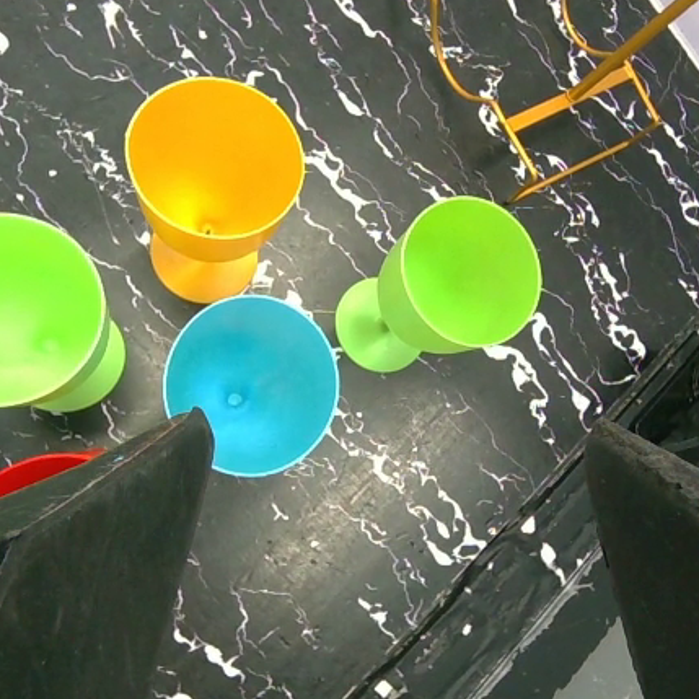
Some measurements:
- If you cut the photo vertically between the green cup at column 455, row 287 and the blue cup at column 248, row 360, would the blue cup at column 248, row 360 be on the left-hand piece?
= yes
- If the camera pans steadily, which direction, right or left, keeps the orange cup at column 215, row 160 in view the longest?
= left
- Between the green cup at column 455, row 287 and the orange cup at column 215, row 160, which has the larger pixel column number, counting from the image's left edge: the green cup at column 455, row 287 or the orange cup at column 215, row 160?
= the green cup
